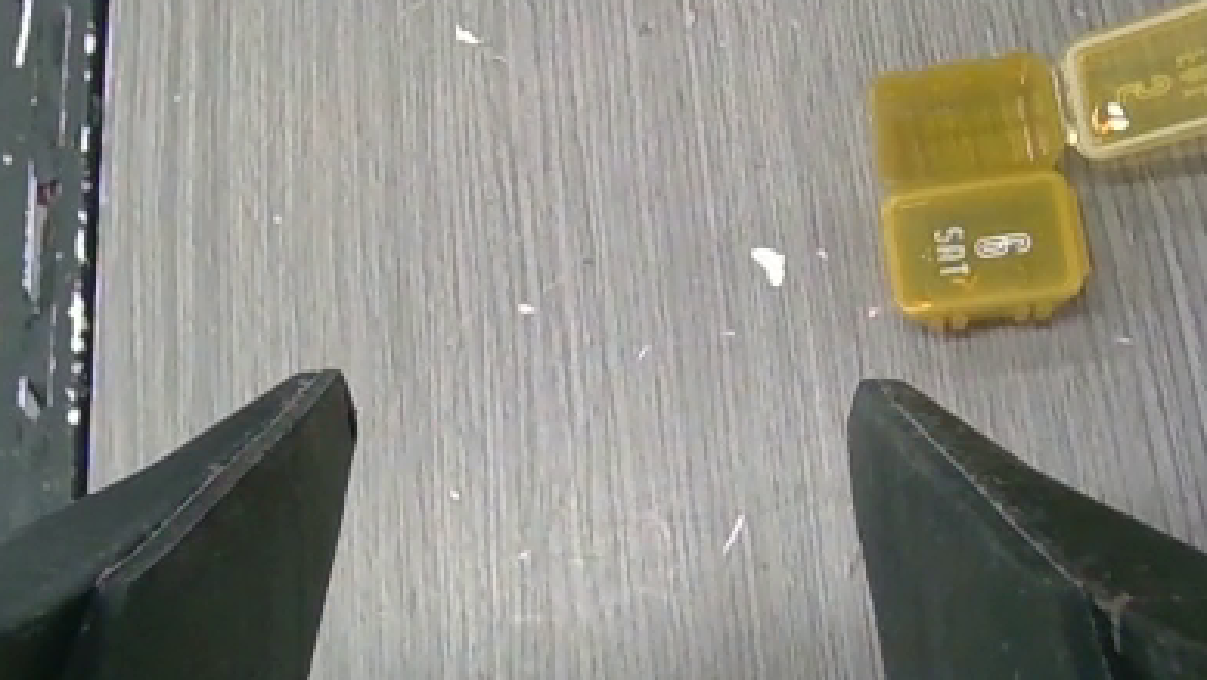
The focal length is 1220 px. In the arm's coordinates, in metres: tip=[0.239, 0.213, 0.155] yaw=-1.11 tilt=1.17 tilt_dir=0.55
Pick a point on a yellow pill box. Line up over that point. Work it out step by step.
Yellow pill box: pixel (985, 246)
Going straight down, the gripper lands at: (732, 507)
Error right in the picture ≈ 0.060 m
Error up in the picture ≈ 0.051 m
Picture right, in the arm's axes = (cos(yaw), sin(yaw)) = (cos(-1.11), sin(-1.11)) = (0.445, -0.896)
Picture up, in the arm's axes = (-sin(yaw), cos(yaw)) = (0.896, 0.445)
Move = error right × picture right + error up × picture up = 0.060 × (0.445, -0.896) + 0.051 × (0.896, 0.445) = (0.072, -0.031) m
Target = tip + move = (0.239, 0.213) + (0.072, -0.031) = (0.311, 0.182) m
Length of the move = √(0.072² + (-0.031)²) = 0.078 m
Lined up before moving (within 0.02 m)? 0.078 ≥ 0.02, so no
